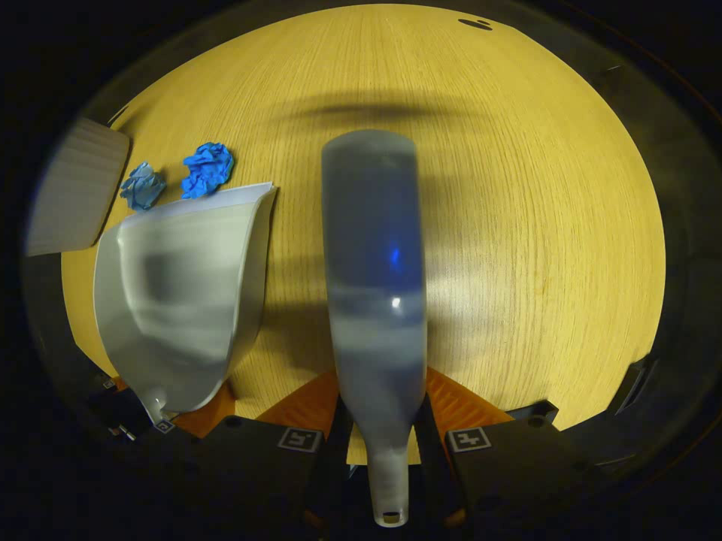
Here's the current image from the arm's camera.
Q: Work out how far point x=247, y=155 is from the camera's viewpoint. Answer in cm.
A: 13.4
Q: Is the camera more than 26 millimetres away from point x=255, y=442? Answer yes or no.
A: yes
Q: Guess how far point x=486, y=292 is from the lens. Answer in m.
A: 0.127
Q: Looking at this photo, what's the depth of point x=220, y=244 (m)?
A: 0.137
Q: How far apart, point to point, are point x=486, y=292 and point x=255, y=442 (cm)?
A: 14.0
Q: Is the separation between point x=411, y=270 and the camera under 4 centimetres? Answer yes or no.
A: no
